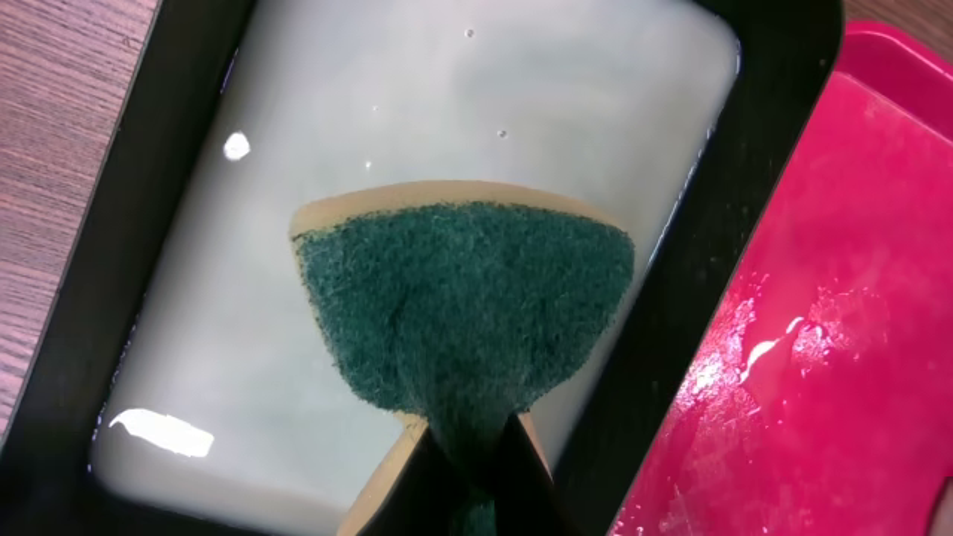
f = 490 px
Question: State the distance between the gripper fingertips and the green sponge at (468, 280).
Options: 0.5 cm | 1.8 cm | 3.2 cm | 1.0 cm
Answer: 3.2 cm

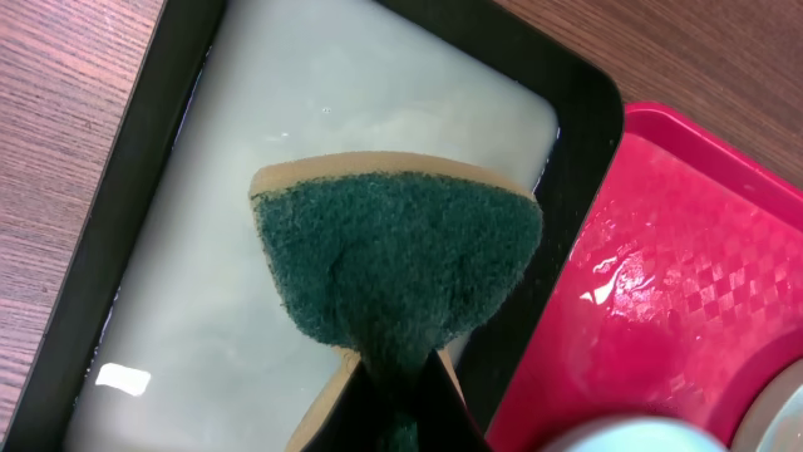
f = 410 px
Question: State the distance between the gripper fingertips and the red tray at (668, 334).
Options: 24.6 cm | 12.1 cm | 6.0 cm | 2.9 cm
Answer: 24.6 cm

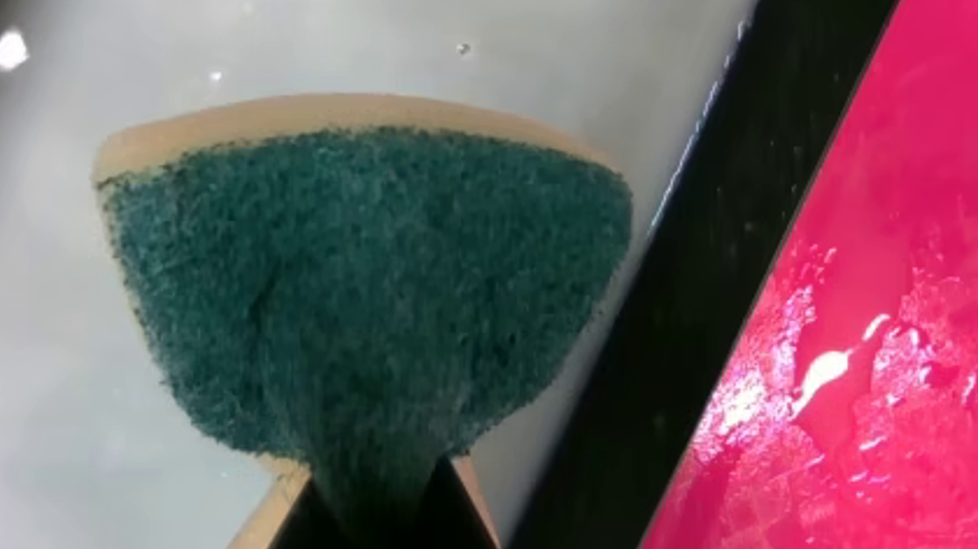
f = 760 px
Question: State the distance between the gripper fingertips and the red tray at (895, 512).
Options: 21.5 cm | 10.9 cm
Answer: 21.5 cm

